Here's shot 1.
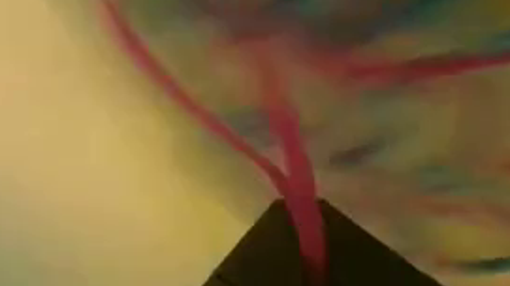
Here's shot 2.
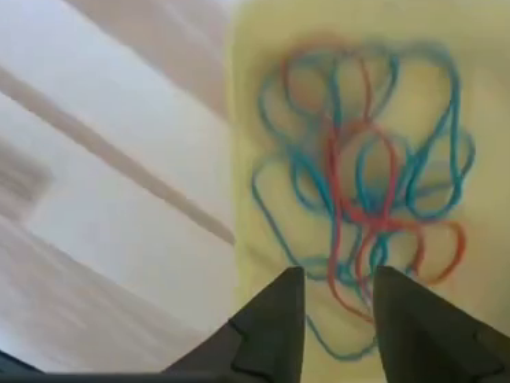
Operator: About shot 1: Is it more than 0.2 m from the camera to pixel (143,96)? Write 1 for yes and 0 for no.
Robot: 0
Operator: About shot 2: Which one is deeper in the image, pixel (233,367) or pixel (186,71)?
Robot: Pixel (186,71) is more distant.
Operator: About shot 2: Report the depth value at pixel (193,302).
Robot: Estimated at 0.214 m.
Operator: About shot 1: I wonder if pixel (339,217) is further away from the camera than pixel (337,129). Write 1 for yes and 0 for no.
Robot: 0
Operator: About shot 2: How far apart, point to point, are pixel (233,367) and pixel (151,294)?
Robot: approx 0.160 m
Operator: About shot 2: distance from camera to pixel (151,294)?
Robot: That's 0.212 m.
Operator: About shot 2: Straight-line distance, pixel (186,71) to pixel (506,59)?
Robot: My estimate is 0.149 m.
